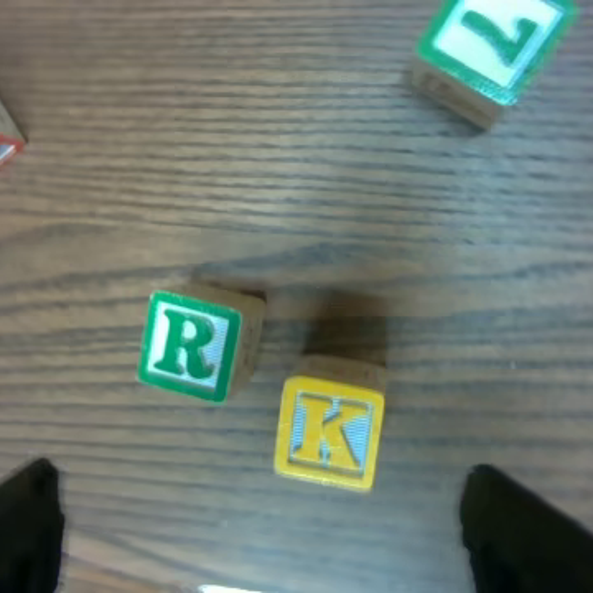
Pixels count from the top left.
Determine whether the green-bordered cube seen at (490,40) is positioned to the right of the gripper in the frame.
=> Yes.
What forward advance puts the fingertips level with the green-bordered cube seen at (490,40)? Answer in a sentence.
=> Ignoring sideways offset, the green-bordered cube seen at (490,40) is ahead of the fingertips along the approach axis by 7.7 centimetres.
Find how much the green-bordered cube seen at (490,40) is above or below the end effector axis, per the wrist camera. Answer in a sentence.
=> The gripper's vertical error to the green-bordered cube seen at (490,40), expressed in its own frame, is 7.4 centimetres up.
